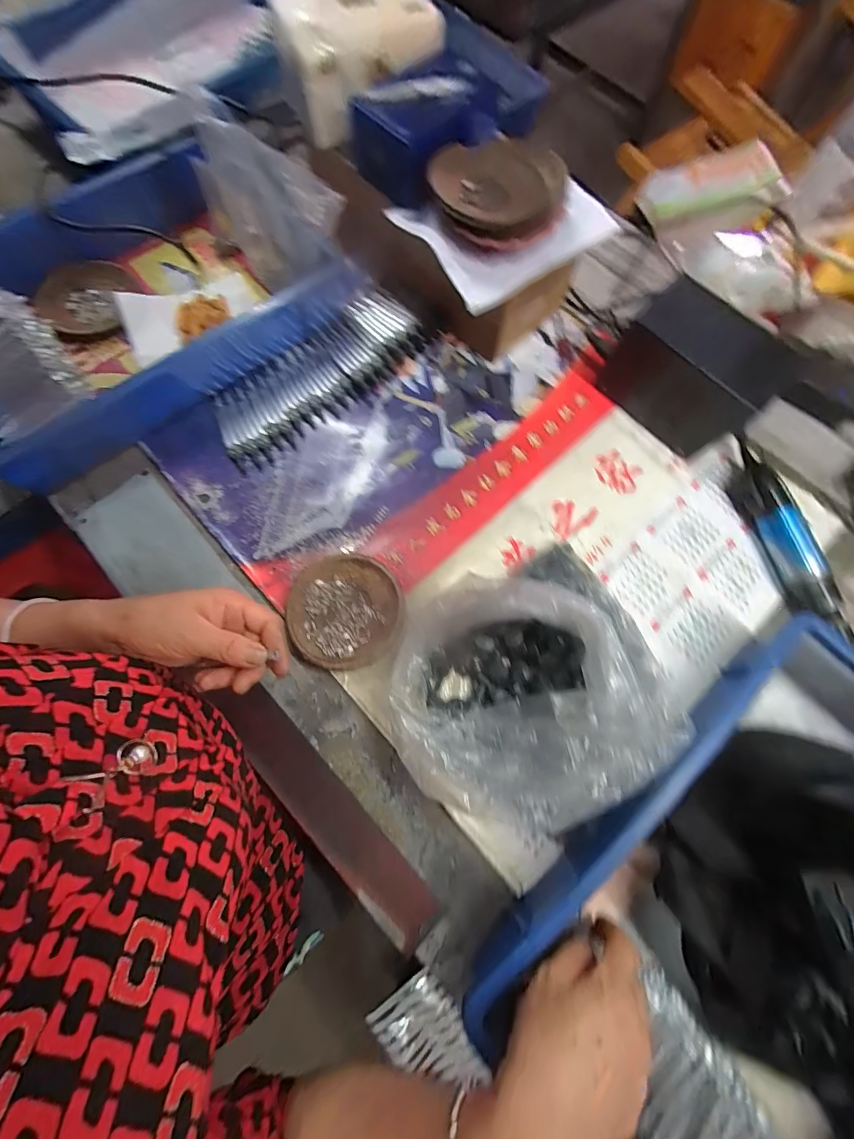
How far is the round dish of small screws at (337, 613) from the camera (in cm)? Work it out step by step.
Opposite edges: (284, 612), (403, 612)
True size ≈ 12.2 cm
Size in the image = 403 − 284 = 119 px
Focal length ≈ 420 px
Distance from the camera = focal length × true size ÷ size in the image = 420 × 12.2 ÷ 119 = 43.1 cm
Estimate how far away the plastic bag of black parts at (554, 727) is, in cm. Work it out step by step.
Opposite edges: (460, 582), (591, 820)
True size ≈ 24.0 cm
Size in the image = √((591 − 460)² + (820 − 582)²) = 272 px
Distance from the camera = focal length × true size ÷ size in the image = 420 × 24.0 ÷ 272 = 37.1 cm
